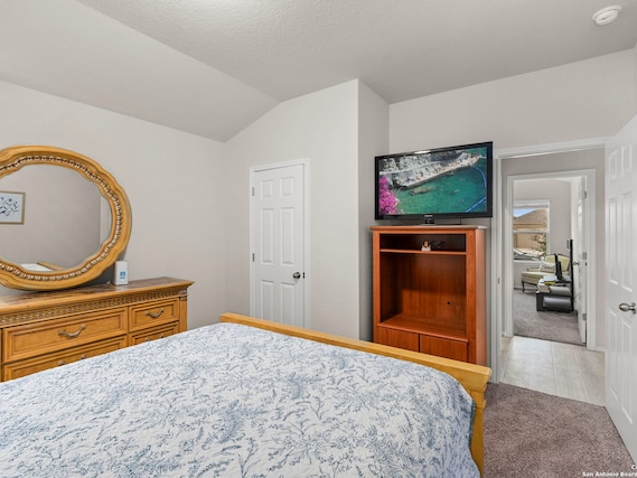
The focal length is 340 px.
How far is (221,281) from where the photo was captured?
156 inches

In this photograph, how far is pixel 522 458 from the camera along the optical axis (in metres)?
2.00

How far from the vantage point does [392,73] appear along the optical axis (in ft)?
9.39

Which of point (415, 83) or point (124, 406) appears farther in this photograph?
point (415, 83)

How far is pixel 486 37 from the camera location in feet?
7.64

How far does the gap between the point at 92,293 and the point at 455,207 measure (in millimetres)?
2839

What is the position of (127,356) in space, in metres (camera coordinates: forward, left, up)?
(1.64, 0.92, -0.56)

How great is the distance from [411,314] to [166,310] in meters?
2.19

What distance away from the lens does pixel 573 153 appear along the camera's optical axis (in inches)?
156

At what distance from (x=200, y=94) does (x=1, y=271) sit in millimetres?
2034

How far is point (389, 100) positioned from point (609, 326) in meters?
2.60

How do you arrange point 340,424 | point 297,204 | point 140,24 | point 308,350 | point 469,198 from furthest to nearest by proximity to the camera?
1. point 297,204
2. point 469,198
3. point 140,24
4. point 308,350
5. point 340,424

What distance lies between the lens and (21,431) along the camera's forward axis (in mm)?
1030

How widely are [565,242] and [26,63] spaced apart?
340 inches

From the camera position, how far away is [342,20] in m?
2.18

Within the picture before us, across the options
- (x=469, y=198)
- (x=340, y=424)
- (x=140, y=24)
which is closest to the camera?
(x=340, y=424)

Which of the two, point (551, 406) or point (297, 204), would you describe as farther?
point (297, 204)

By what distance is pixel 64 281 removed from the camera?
2.57 m

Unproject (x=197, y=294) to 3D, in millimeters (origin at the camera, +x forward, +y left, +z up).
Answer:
(3704, 1308, -605)

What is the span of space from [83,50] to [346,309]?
2.78 meters

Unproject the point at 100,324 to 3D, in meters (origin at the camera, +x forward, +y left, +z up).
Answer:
(2.47, 1.57, -0.61)

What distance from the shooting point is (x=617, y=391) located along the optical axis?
222 cm

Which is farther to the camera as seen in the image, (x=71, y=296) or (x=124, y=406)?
(x=71, y=296)
